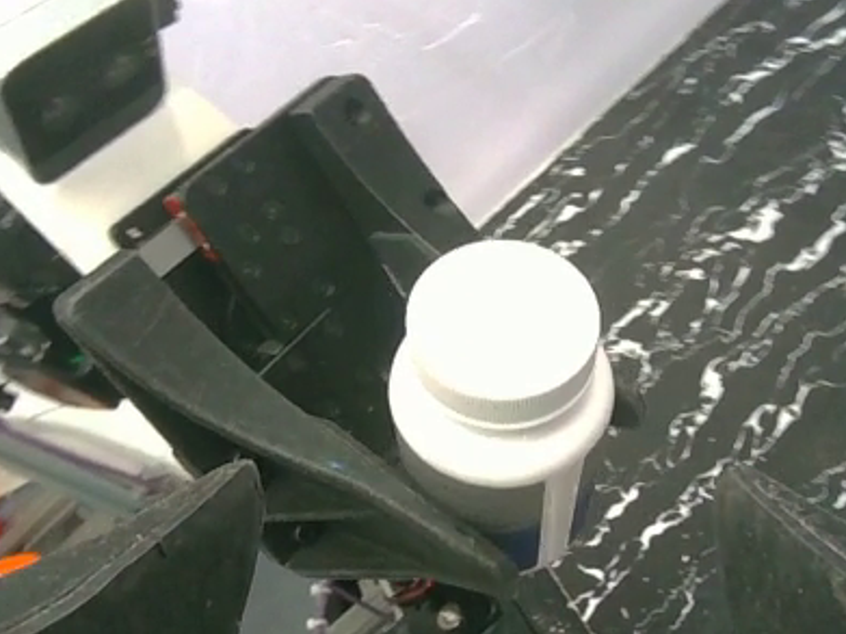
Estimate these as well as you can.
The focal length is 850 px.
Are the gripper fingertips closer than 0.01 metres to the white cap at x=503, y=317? no
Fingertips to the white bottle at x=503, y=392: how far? 2.0 centimetres
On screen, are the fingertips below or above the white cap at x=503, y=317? below
